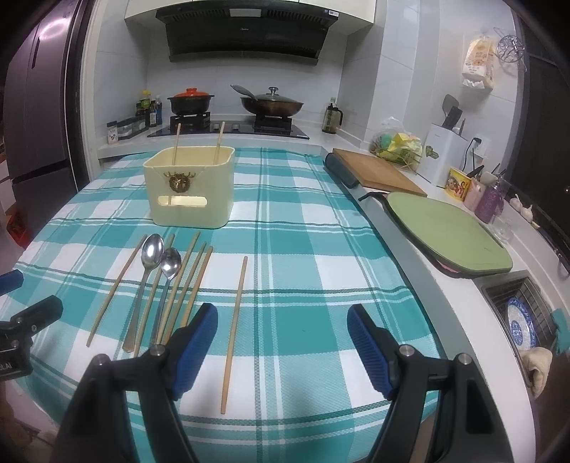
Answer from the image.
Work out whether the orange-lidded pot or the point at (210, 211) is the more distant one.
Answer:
orange-lidded pot
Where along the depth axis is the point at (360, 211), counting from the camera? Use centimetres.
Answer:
51.7
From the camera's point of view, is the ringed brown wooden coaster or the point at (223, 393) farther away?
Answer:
not found
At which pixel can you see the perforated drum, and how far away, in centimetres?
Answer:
not visible
